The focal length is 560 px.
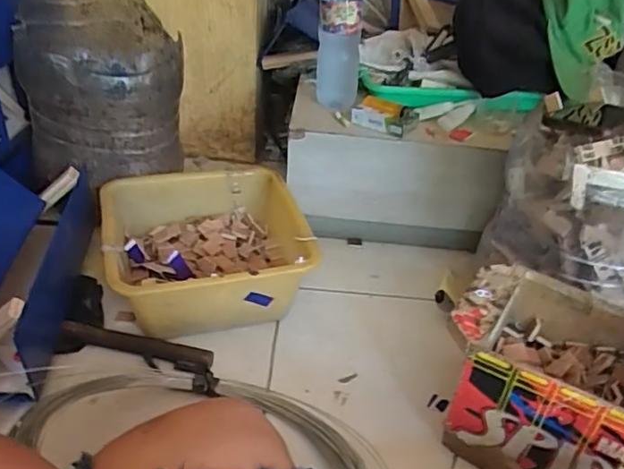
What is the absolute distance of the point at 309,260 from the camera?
0.72m

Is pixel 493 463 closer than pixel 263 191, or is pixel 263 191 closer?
pixel 493 463

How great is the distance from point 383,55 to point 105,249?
582 millimetres

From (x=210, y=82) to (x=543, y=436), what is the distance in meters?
0.84

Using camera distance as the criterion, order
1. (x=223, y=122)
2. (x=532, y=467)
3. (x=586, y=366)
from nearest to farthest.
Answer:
1. (x=532, y=467)
2. (x=586, y=366)
3. (x=223, y=122)

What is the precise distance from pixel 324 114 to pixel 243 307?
340 mm

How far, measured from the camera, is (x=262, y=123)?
4.171 feet

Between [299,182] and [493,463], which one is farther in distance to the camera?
[299,182]

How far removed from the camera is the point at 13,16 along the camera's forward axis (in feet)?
2.81

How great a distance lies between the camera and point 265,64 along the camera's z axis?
109.5 centimetres

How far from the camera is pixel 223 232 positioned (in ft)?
2.86

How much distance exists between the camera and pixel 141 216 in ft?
2.88

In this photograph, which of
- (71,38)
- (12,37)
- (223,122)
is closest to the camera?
(12,37)

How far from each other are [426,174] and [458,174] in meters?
0.05

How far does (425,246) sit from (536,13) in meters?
0.40

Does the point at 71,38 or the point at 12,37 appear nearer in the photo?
the point at 12,37

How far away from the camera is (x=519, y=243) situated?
75.4 cm

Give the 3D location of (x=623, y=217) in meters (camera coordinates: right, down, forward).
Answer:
(0.345, -0.018, 0.622)

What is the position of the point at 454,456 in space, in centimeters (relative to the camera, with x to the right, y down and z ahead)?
(16.7, 26.0, 63.8)

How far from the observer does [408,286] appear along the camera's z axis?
2.922 feet

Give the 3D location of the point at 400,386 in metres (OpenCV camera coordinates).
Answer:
(0.114, 0.196, 0.711)

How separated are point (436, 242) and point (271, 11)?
578 mm

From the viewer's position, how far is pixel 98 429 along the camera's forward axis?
0.65 metres
